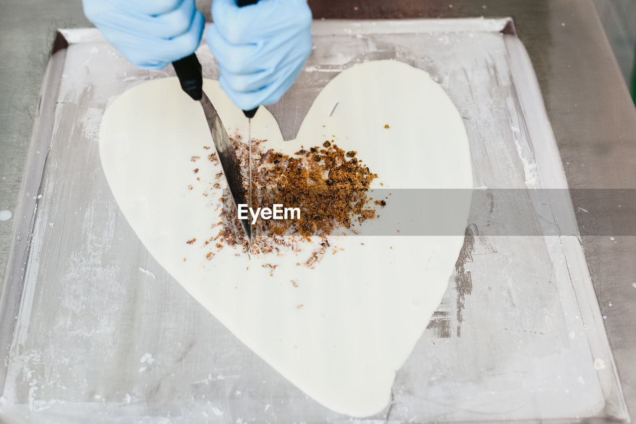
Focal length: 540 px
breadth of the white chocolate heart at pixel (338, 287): 16 inches
